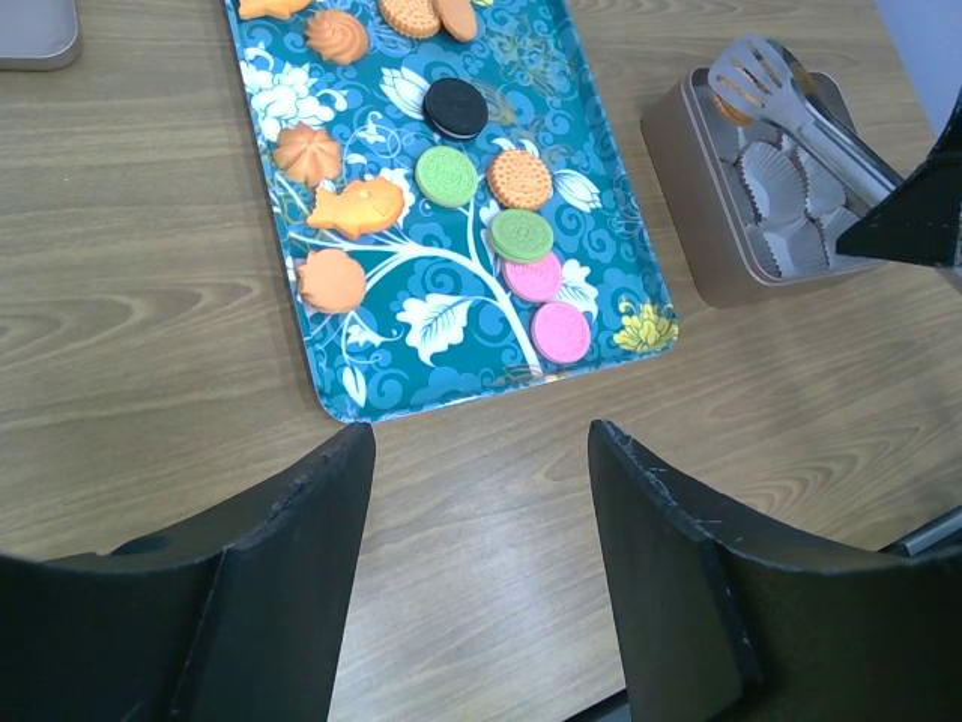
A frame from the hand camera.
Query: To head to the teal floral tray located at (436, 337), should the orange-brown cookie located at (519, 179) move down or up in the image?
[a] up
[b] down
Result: b
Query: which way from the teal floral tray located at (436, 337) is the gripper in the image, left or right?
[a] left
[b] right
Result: b
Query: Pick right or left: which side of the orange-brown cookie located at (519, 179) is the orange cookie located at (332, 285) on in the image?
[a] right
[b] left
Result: b
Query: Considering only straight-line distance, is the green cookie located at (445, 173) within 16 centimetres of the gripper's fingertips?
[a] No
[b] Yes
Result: a
